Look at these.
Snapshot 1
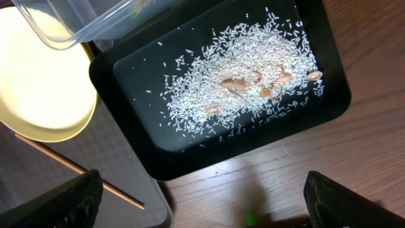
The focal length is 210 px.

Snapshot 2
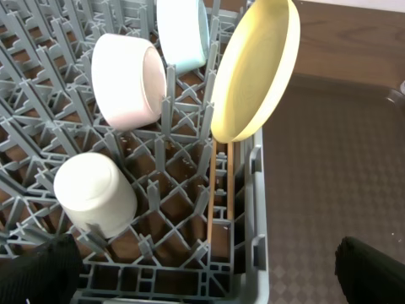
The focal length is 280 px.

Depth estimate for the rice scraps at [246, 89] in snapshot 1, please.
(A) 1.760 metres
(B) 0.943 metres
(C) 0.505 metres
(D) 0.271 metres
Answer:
(D) 0.271 metres
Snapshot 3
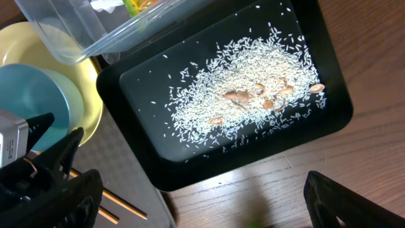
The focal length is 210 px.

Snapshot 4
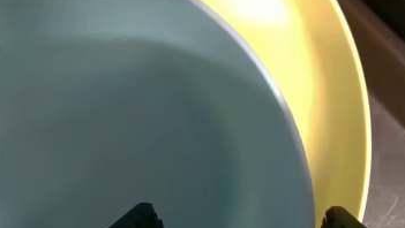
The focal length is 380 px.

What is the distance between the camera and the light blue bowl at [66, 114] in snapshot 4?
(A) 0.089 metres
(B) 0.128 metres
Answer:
(B) 0.128 metres
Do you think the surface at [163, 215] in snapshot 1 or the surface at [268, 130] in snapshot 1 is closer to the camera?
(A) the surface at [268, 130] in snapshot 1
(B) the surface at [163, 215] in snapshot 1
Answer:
(A) the surface at [268, 130] in snapshot 1
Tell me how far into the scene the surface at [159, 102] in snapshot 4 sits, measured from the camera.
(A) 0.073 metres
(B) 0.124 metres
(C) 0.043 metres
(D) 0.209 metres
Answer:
(B) 0.124 metres
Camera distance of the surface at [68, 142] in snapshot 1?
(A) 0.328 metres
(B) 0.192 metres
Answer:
(A) 0.328 metres
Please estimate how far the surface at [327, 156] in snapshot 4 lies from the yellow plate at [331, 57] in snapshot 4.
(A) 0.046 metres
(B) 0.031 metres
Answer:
(B) 0.031 metres
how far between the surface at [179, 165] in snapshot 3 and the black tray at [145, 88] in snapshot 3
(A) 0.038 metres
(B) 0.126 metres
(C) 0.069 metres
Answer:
(B) 0.126 metres
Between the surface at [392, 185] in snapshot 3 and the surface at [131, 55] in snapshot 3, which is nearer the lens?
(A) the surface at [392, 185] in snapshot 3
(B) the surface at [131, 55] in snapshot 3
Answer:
(B) the surface at [131, 55] in snapshot 3
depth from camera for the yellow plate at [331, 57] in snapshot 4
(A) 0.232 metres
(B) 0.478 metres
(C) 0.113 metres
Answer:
(C) 0.113 metres
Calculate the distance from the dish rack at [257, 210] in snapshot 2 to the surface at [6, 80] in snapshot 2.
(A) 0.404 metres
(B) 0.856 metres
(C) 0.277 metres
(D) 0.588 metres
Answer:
(A) 0.404 metres
